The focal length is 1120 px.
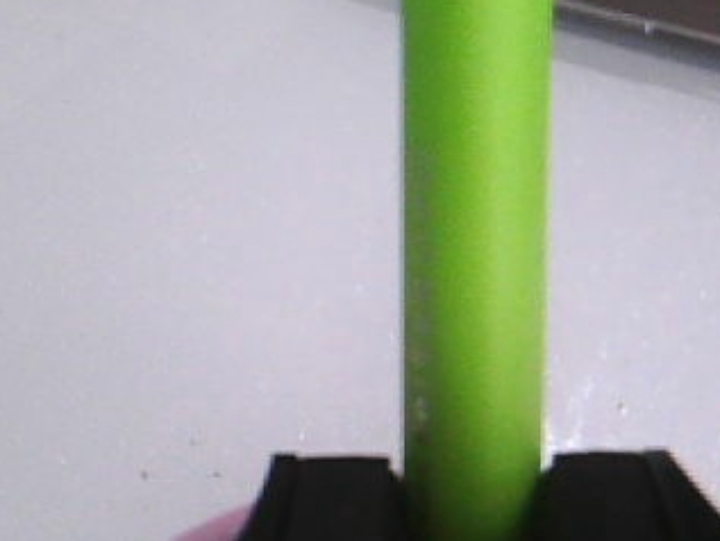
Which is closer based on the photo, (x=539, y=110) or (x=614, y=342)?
(x=539, y=110)

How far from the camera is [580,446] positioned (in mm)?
264

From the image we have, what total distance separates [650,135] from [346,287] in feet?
0.346

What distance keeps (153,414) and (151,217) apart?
0.072 meters

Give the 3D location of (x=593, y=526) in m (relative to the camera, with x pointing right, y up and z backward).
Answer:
(0.021, -0.023, -0.100)

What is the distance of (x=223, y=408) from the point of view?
0.941ft

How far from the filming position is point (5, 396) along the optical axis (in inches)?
11.79

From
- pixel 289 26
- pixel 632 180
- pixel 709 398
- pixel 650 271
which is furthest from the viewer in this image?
pixel 289 26

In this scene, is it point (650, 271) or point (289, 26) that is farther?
point (289, 26)

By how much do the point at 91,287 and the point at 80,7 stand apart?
141 mm

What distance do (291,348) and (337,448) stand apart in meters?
0.035

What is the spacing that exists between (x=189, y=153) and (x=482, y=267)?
26.3cm

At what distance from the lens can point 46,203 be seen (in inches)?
13.68

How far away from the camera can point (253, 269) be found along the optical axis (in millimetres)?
317

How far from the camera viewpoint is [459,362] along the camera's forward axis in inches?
4.10

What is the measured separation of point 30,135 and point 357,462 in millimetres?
287

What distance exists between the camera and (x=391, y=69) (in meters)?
0.369

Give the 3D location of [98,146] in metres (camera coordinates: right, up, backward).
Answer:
(-0.082, 0.039, -0.362)

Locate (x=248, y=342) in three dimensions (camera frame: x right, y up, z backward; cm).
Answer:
(-2.9, -1.9, -30.0)

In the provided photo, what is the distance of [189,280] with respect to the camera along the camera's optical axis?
0.318 meters

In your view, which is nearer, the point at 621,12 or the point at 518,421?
the point at 518,421

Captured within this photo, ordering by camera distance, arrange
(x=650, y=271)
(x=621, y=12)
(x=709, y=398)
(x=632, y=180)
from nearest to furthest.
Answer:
1. (x=709, y=398)
2. (x=650, y=271)
3. (x=632, y=180)
4. (x=621, y=12)

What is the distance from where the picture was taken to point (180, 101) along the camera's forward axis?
1.222 ft
